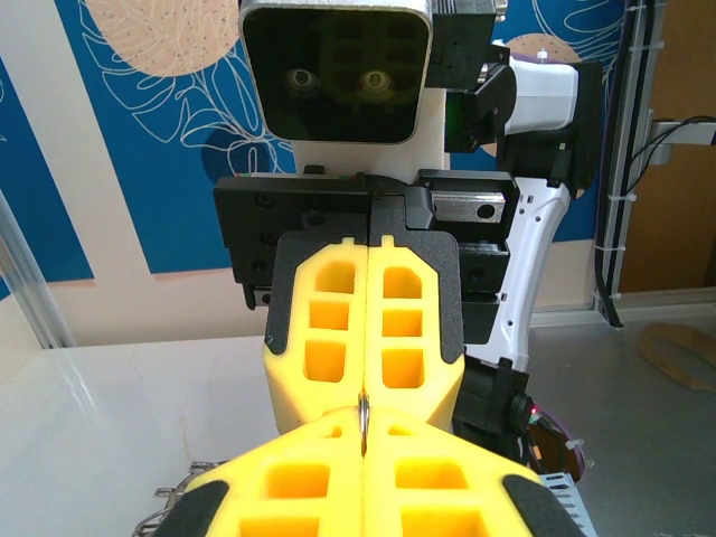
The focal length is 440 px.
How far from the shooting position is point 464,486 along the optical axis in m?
0.07

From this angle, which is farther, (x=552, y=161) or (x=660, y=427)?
(x=660, y=427)

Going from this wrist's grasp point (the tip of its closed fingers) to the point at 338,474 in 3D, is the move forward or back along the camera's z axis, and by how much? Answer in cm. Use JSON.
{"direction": "back", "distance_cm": 2.7}

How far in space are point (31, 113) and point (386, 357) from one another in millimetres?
819

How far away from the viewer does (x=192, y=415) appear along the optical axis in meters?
0.64

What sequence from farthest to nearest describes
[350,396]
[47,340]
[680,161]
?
1. [47,340]
2. [680,161]
3. [350,396]

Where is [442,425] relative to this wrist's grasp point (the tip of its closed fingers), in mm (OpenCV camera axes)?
(19, 4, 15)

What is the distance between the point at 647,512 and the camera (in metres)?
0.44

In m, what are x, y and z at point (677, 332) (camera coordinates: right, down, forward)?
(0.488, 0.099, 0.667)

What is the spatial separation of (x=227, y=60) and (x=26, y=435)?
621 mm

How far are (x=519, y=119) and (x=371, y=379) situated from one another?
314mm

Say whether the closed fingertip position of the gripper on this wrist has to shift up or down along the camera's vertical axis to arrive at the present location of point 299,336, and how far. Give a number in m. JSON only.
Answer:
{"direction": "up", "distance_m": 0.018}

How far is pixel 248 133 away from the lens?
0.68 m

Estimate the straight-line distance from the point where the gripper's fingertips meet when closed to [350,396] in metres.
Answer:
0.01

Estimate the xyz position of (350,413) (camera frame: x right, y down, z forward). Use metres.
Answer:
(-0.002, 0.029, 0.088)

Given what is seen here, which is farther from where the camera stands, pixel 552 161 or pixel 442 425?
pixel 552 161

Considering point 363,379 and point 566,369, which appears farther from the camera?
point 566,369

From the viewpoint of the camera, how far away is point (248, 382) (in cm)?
69.0

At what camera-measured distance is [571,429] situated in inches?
21.15

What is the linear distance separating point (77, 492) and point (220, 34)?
24.88 inches

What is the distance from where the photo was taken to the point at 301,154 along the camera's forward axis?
0.15 metres

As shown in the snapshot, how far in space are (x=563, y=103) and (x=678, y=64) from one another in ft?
1.21

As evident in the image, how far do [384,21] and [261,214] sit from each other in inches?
2.78

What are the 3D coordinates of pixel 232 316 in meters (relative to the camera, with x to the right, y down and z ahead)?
(-0.238, 0.091, 0.827)

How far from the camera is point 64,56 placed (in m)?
0.64

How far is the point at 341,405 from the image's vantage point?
0.333 feet

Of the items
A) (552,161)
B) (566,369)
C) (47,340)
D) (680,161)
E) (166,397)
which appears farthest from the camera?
(47,340)
